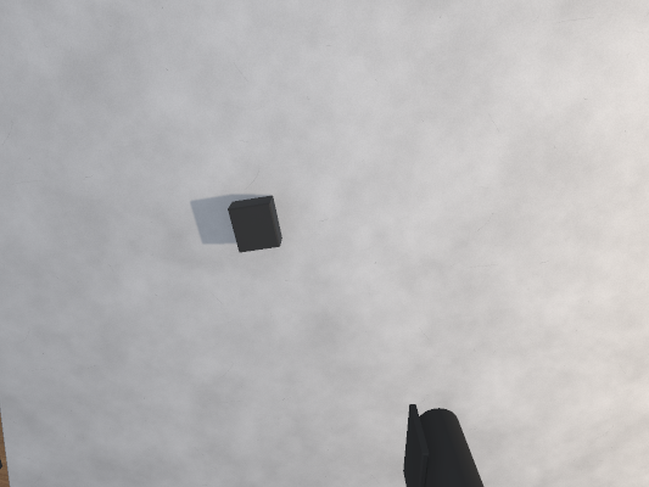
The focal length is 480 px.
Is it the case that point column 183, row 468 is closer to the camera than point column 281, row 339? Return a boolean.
False
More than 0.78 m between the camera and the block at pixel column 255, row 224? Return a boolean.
False
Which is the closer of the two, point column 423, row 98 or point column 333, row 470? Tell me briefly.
It's point column 423, row 98.
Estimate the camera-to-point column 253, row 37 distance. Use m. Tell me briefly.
About 0.296 m.
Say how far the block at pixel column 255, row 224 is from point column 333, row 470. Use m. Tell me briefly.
Best guess: 0.259 m.
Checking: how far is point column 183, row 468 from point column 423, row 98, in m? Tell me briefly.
roughly 0.387 m
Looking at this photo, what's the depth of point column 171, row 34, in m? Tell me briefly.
It's 0.297 m away.
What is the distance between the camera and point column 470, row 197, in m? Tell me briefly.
It's about 0.334 m away.
